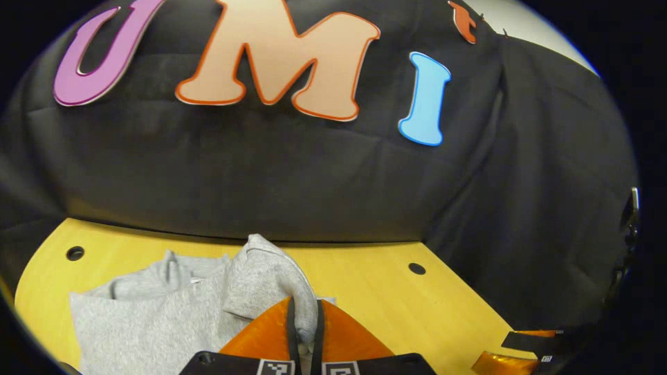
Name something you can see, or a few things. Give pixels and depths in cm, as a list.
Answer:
- yellow wooden tabletop [394, 306]: 36.6 cm
- wrinkled black cloth wall [254, 176]: 37.3 cm
- grey garment [145, 320]: 16.0 cm

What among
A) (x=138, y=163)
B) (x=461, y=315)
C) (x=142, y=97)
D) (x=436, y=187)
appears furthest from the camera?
(x=436, y=187)

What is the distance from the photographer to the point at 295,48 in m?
0.310

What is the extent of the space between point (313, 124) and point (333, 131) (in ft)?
0.138

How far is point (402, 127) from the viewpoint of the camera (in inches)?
18.03

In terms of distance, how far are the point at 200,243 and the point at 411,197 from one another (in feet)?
1.678

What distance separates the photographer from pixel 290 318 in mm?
98

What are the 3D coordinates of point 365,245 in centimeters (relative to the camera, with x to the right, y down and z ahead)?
(8.8, 17.4, 56.4)

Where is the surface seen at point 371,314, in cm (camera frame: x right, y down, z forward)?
(7.7, 25.8, 33.7)

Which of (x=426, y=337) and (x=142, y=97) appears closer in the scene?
(x=142, y=97)

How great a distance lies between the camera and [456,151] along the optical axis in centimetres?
55.1

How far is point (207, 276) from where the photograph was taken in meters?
0.302

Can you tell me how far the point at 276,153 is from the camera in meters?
0.372

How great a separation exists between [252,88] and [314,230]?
1.126ft

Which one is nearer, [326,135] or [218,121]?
[218,121]

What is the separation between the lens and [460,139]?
534 millimetres

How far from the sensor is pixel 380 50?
1.240ft

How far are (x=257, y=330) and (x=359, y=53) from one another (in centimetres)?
47.3
